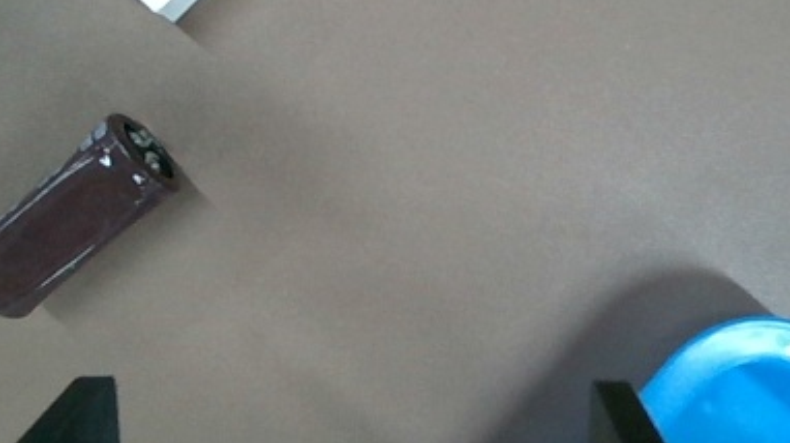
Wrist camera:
<question>As seen in this image, should the gripper go down or up to get clear of the brown capacitor at column 118, row 174? Return JSON.</question>
<answer>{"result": "down"}</answer>
<question>From the gripper, is the brown capacitor at column 118, row 174 toward the right or left edge of the image? Return JSON.</question>
<answer>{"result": "left"}</answer>
<question>Would the fingertips move past the brown capacitor at column 118, row 174 with the gripper advancing 1.2 in? Return JSON.</question>
<answer>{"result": false}</answer>
